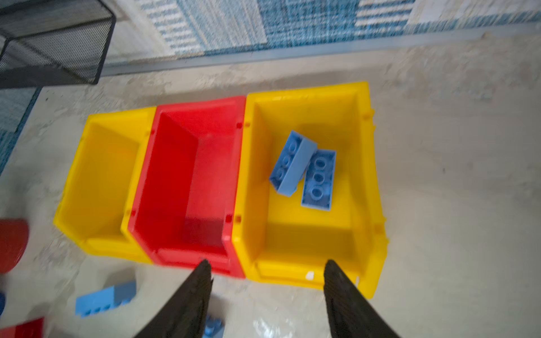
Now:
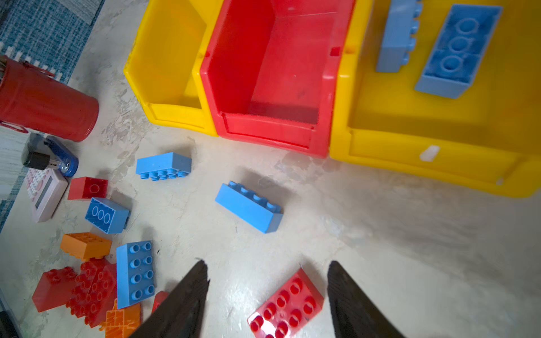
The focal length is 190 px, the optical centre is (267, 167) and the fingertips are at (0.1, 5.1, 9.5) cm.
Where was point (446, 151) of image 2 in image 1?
[318, 274]
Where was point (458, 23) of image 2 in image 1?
[315, 161]
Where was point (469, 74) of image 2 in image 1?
[328, 200]
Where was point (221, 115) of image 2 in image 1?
[155, 252]
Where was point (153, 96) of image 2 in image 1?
[88, 230]
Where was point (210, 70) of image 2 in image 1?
[137, 225]
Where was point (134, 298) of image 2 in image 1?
out of view
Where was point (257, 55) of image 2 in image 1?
[185, 179]
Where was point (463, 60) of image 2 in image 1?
[323, 189]
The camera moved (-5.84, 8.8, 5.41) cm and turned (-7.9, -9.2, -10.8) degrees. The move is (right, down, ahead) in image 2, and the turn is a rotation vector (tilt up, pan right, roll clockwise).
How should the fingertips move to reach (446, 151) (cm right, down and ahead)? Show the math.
Match in image 1: (318, 274)
Lens distortion: small
Without the rotation = (318, 274) rotated by (7.9, 9.2, 10.8) degrees = (329, 256)
Shift in x = 329 − 446 = -117 px
Pixels from centre = 329 − 267 = 62 px
Depth = (focal length × move right − pixels from centre × move ahead) / shift = (190 × (-5.84) − 62 × 5.41) / (-117) = (-1109.6 − 335.42) / (-117) = -1445.02 / (-117) = 12.4 cm
Right of the camera = (x − centre x) × depth / focal length = (446 − 267) × 12.4 / 190 = 11.7 cm
Down from the camera = (y − centre y) × depth / focal length = (151 − 167) × 12.4 / 190 = -1.0 cm
Offset = (right, down, depth) − fingertips = (11.7, -1.0, 12.4) − (0.1, 5.1, 9.5) = (11.6, -6.1, 2.9) cm
Between the fingers? no
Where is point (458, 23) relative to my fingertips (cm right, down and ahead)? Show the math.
Match in image 1: (315, 161)
Lens distortion: small
Without the rotation = (315, 161) rotated by (7.9, 9.2, 10.8) degrees = (353, 146)
Shift in y = 146 − 23 = 123 px
Pixels from centre = 146 − 167 = -21 px
Depth = (focal length × move down − pixels from centre × move ahead) / shift = (190 × 8.8 − (-21) × 5.41) / 123 = (1672 − (-113.61)) / 123 = 1785.61 / 123 = 14.5 cm
Right of the camera ≈ 14.7 cm
Down from the camera ≈ -10.3 cm
Offset = (right, down, depth) − fingertips = (14.7, -10.3, 14.5) − (0.1, 5.1, 9.5) = (14.6, -15.4, 5.0) cm
Between the fingers? no
